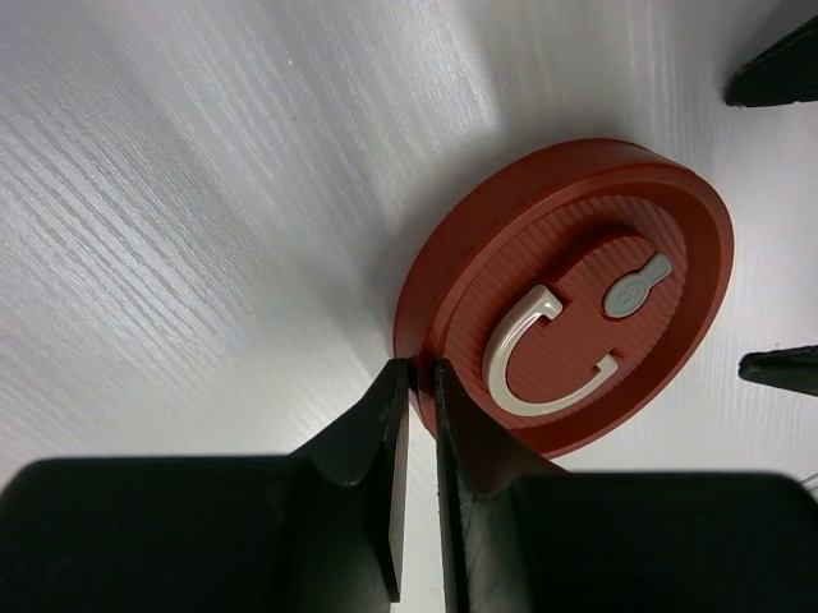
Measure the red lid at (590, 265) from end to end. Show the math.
Physical size ≈ 10.2 cm
Opposite edges: (428, 428), (686, 169)
Size in the image = √((686 - 428)² + (428 - 169)²) = 366 px
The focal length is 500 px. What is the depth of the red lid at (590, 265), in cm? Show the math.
Depth = focal length × physical size / size in the image = 500 × 10.2 / 366 = 13.9 cm
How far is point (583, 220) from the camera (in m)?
0.14
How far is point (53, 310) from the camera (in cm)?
12.9
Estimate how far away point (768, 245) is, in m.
0.19
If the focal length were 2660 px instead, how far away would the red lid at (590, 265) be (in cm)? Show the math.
Depth = focal length × physical size / size in the image = 2660 × 10.2 / 366 = 74.1 cm
